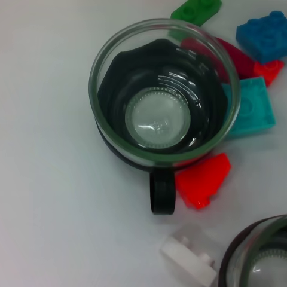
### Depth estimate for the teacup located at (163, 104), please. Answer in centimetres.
The distance between the lens and the teacup located at (163, 104) is 21.8 cm.

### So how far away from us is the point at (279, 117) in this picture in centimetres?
Relative to the camera, the point at (279, 117) sits at a depth of 23.2 cm.

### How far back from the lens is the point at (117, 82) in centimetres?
Judging by eye, the point at (117, 82) is 20.6 cm from the camera.

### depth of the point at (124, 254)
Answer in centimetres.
In this image, the depth of the point at (124, 254) is roughly 20.5 cm.

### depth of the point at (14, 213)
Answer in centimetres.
The camera sees the point at (14, 213) at a depth of 20.8 cm.

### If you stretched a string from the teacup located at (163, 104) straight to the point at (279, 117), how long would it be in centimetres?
The real-world distance between the teacup located at (163, 104) and the point at (279, 117) is approximately 7.6 cm.

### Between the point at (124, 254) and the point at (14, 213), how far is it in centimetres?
The distance from the point at (14, 213) to the point at (124, 254) is 6.6 cm.

